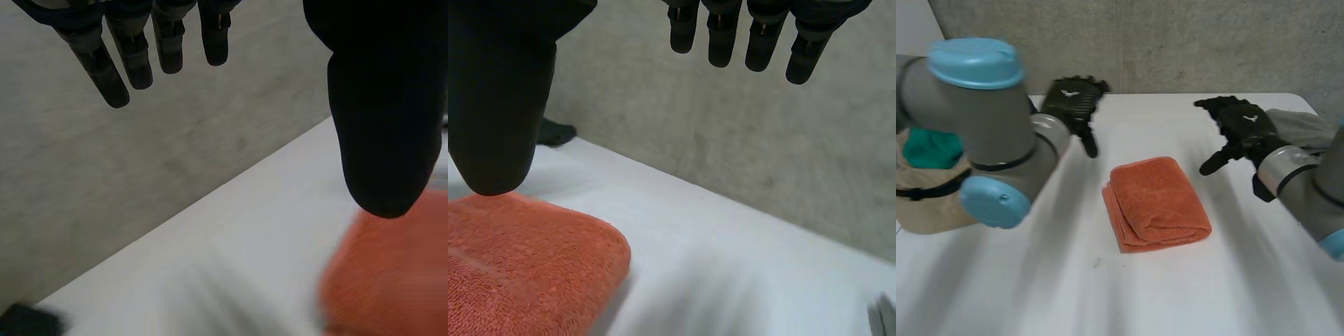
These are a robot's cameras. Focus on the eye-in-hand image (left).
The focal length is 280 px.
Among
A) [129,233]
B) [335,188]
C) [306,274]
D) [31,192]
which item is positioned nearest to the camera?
[306,274]

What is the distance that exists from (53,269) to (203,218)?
0.318 m

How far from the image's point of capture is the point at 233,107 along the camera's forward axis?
0.685 meters

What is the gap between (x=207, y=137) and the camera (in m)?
0.663

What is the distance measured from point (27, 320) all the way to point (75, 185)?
244 mm

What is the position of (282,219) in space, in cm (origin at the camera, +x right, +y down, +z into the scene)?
(9.1, 7.8, 43.7)

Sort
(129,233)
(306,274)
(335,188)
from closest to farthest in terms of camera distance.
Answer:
(306,274), (335,188), (129,233)

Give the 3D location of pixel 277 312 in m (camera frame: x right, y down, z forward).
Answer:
(0.055, 0.148, 0.284)

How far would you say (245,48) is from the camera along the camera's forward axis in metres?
0.680

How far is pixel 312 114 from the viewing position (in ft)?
2.624

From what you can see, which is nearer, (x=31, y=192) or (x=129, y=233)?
(x=31, y=192)

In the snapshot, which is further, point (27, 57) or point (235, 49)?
point (235, 49)

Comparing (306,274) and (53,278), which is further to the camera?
(53,278)

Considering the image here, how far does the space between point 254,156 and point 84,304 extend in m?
0.490

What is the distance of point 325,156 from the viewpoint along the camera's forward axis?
0.579 metres

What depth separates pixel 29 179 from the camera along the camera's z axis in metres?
0.512

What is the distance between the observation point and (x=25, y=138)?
0.502 meters

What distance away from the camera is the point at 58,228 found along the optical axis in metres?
0.543

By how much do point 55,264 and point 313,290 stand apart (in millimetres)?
511

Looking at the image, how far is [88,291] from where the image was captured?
488 millimetres

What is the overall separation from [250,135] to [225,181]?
0.451 ft

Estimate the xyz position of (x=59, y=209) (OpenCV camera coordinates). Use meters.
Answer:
(-0.328, 0.078, 0.540)

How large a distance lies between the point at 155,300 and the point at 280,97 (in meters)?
0.578
